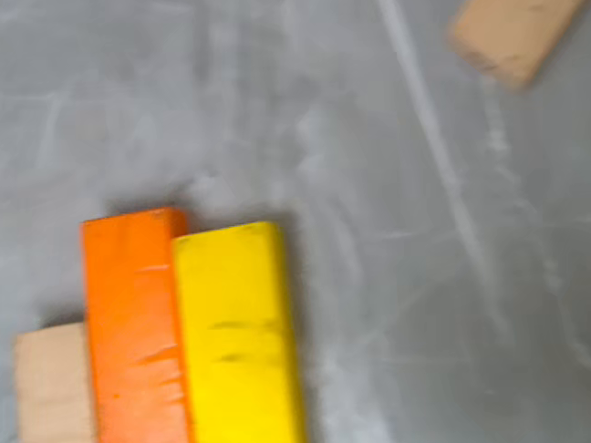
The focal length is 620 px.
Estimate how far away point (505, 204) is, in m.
0.174
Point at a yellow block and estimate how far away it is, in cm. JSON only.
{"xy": [233, 290], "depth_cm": 17.3}
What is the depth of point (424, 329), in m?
0.176
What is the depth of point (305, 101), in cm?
18.9
